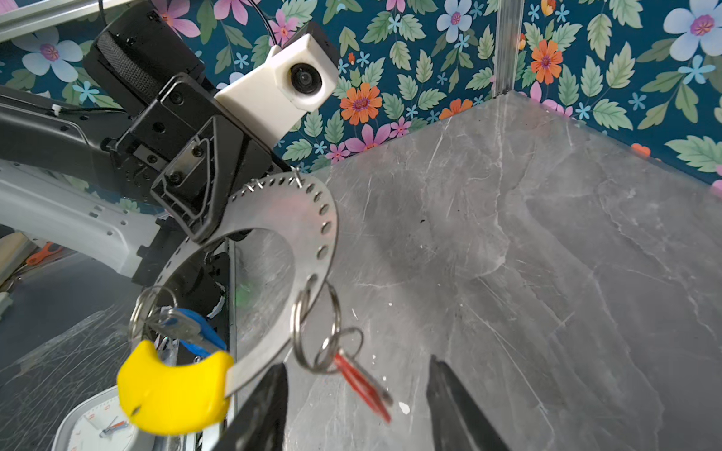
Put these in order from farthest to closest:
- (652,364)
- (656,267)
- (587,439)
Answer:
(656,267), (652,364), (587,439)

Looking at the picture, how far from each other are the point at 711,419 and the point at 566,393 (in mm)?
112

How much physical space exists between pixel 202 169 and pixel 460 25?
711 mm

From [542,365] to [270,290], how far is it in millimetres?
372

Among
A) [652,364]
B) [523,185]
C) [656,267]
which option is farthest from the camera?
[523,185]

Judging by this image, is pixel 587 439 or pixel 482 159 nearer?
pixel 587 439

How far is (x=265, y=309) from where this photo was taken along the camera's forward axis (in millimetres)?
470

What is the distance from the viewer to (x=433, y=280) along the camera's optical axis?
0.44 m

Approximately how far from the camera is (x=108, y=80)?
0.23 meters

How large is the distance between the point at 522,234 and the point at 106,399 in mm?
587

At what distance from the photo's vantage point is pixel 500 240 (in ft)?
1.51

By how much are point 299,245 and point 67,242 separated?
395 mm

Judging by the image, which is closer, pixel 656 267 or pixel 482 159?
pixel 656 267

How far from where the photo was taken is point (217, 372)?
8.6cm

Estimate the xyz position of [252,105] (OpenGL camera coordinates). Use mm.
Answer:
(-75, 79, -205)

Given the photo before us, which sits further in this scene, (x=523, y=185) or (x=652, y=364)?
(x=523, y=185)

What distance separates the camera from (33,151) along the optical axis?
25.5 cm

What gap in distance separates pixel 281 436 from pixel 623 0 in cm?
71.3

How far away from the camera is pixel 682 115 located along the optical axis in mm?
466

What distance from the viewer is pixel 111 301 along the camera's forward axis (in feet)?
1.78

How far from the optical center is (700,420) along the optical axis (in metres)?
0.29

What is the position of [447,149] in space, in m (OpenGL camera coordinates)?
(0.184, 0.153, -0.637)

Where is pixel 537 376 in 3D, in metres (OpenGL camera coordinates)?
(0.188, -0.150, -0.341)
